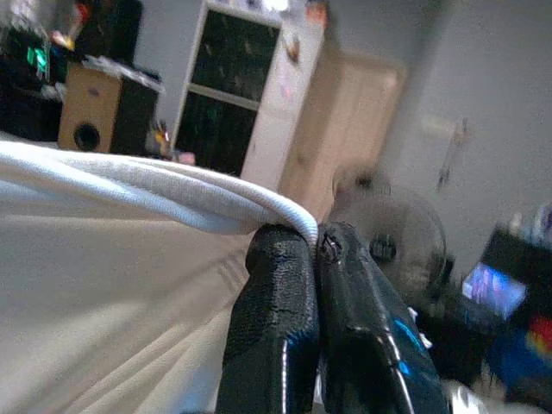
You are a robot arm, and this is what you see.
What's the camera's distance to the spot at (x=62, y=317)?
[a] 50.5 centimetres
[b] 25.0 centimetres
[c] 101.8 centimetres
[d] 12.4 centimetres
[d]

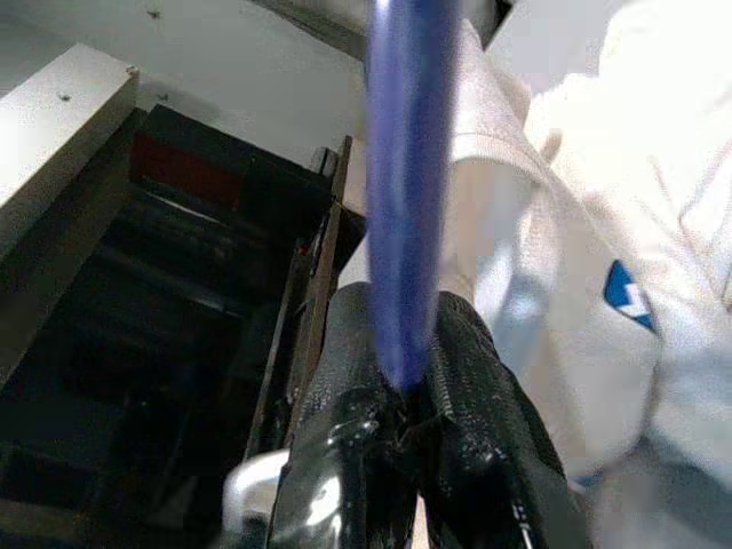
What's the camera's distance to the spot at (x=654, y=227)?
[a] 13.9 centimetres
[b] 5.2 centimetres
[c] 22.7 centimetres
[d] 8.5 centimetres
[c]

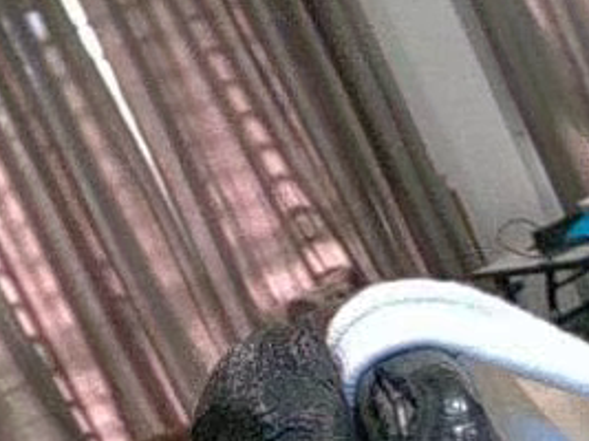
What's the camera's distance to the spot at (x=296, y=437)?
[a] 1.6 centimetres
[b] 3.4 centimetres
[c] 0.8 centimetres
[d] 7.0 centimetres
[d]

